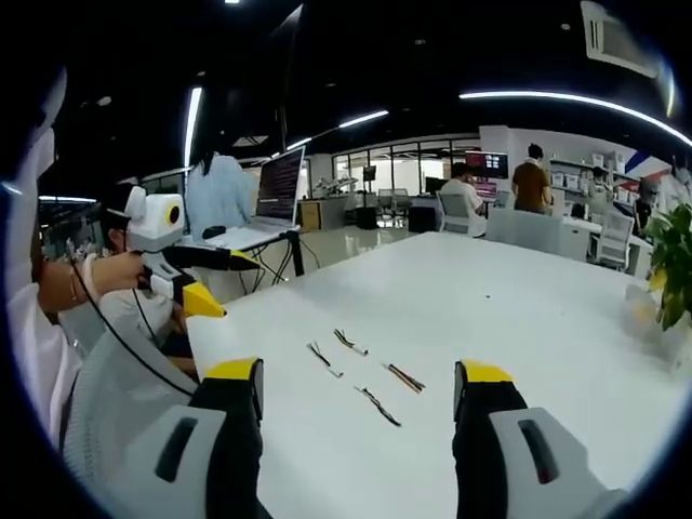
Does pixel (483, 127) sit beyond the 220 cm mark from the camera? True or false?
True

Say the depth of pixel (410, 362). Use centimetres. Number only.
33.2

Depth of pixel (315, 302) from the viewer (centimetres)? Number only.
54.8

